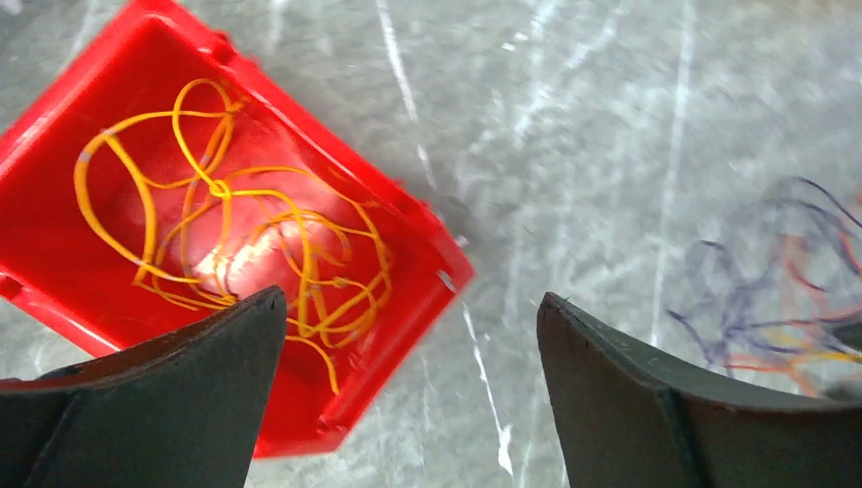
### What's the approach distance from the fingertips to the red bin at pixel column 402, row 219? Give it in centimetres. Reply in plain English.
About 4 centimeters along the axis.

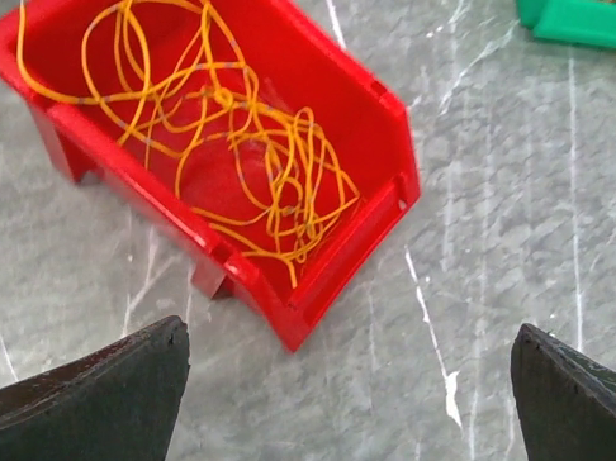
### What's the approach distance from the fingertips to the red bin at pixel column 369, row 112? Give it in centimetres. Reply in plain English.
About 15 centimeters along the axis.

